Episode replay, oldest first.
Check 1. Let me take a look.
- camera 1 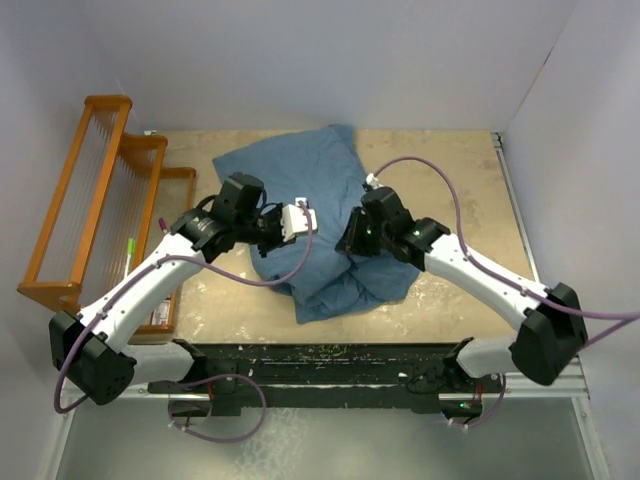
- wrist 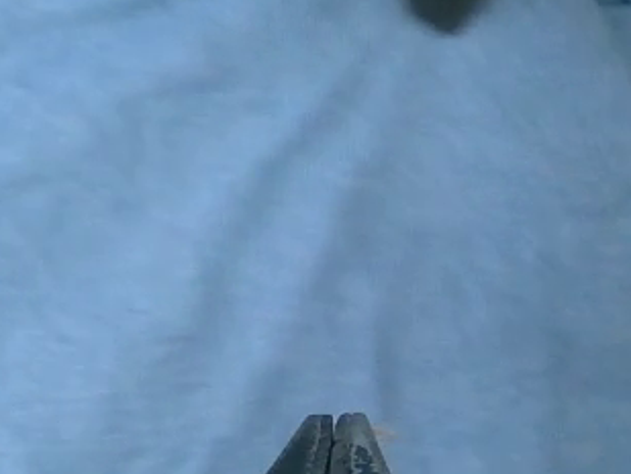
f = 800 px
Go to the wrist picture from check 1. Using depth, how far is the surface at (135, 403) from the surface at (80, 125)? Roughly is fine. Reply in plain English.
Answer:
As the crow flies, the surface at (135, 403) to the surface at (80, 125) is 9 cm.
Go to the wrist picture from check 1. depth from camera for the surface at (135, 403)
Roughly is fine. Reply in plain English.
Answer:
The distance between the lens and the surface at (135, 403) is 26 cm.
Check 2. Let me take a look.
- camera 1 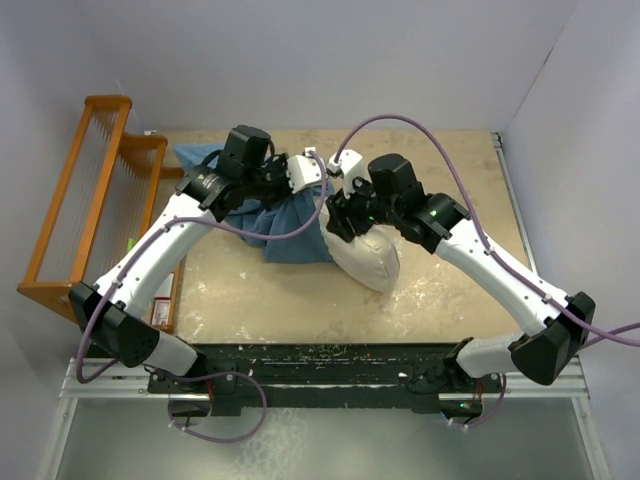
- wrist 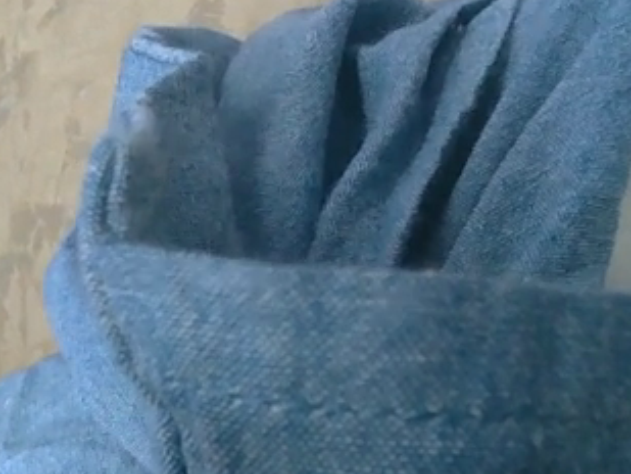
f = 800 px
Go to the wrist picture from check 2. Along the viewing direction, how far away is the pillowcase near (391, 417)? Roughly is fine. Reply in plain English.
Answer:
Looking through the camera, the pillowcase near (391, 417) is about 7 cm away.
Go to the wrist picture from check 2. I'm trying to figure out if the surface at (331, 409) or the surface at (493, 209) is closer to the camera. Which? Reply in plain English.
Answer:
Between the surface at (331, 409) and the surface at (493, 209), the one that comes first in depth is the surface at (331, 409).
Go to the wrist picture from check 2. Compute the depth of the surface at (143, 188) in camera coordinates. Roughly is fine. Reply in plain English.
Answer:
From the lens, the surface at (143, 188) is about 9 cm away.
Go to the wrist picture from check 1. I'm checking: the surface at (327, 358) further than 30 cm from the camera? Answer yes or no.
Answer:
No
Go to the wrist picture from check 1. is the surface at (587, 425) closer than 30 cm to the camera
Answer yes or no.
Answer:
Yes
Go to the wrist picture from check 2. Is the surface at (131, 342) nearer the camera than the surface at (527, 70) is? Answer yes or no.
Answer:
Yes
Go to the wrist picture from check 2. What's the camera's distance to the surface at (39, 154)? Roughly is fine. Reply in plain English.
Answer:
The surface at (39, 154) appears at a camera distance of 54 cm.
